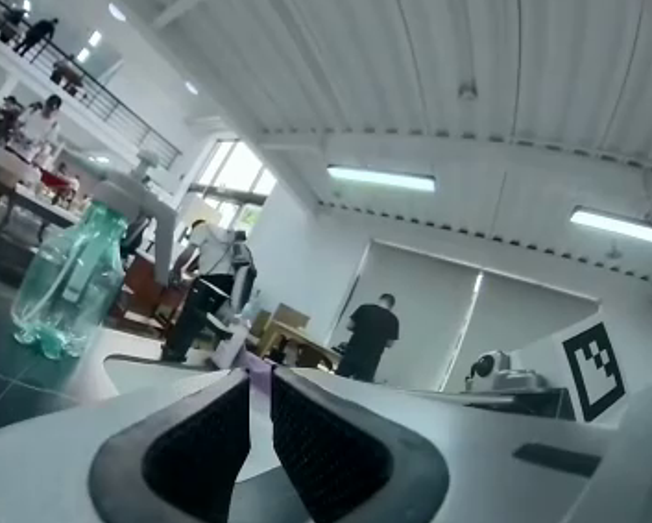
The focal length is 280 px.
Where in the image can you see the bottle?
(63, 283)
